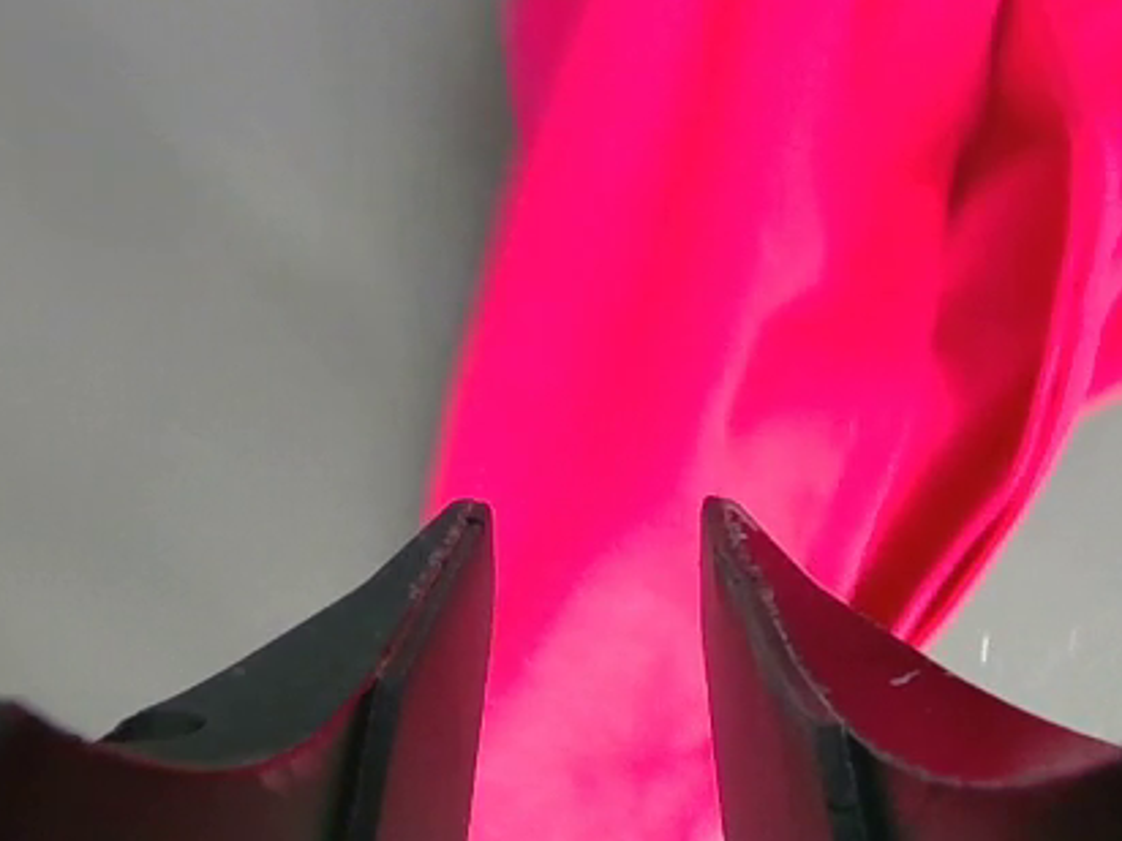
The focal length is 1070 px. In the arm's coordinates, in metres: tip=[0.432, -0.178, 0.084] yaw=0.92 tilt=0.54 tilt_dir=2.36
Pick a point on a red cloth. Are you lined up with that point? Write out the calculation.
Red cloth: pixel (968, 74)
Where the gripper would land: (581, 447)
Gap right in the image ≈ 0.062 m
Gap up in the image ≈ 0.059 m
Image right, in the arm's axes = (cos(yaw), sin(yaw)) = (cos(0.92), sin(0.92)) = (0.606, 0.796)
Image up, in the arm's axes = (-sin(yaw), cos(yaw)) = (-0.796, 0.606)
Move = gap right × image right + gap up × image up = 0.062 × (0.606, 0.796) + 0.059 × (-0.796, 0.606) = (-0.009, 0.085) m
Goal = tip + move = (0.432, -0.178) + (-0.009, 0.085) = (0.423, -0.093) m
Length of the move = √((-0.009)² + 0.085²) = 0.085 m
Lined up (within 0.02 m)? 0.085 ≥ 0.02, so no
